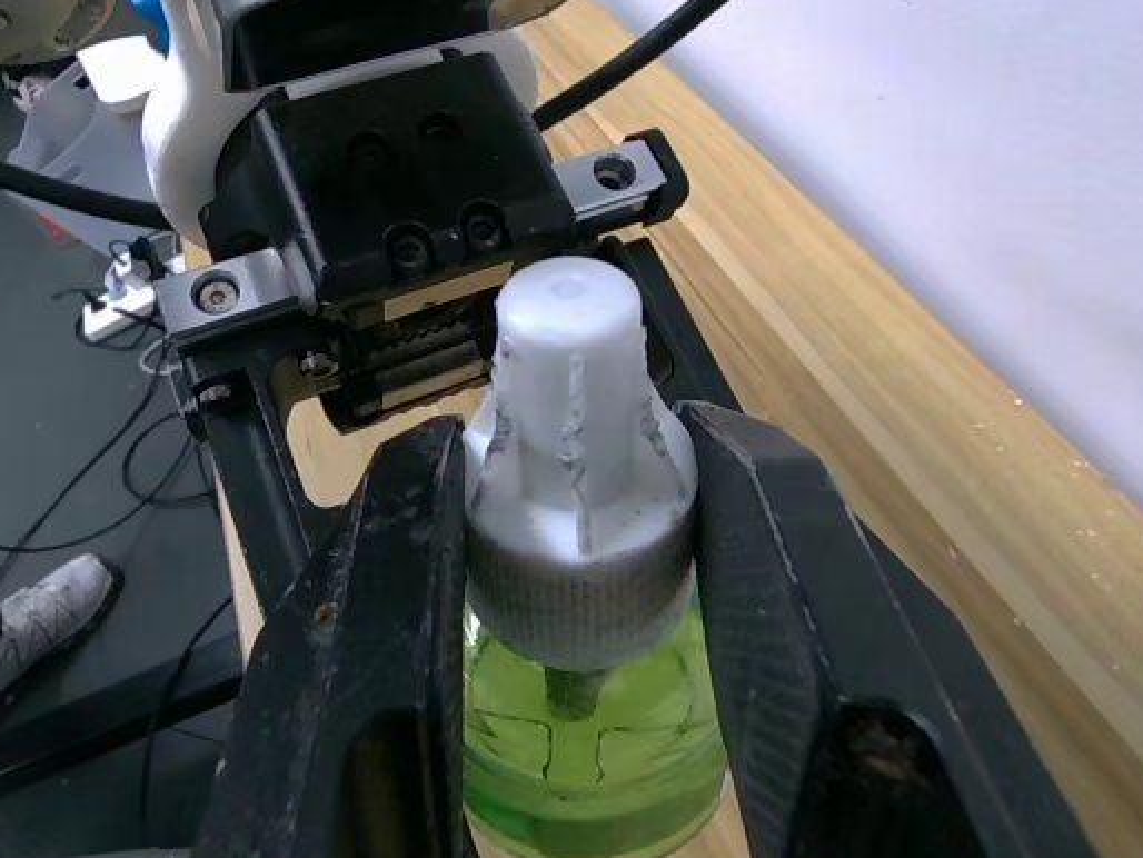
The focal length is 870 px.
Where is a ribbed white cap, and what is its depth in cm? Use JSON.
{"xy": [563, 403], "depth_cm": 8.1}
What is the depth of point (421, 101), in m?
0.12
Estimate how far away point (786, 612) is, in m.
0.07
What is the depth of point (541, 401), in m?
0.08
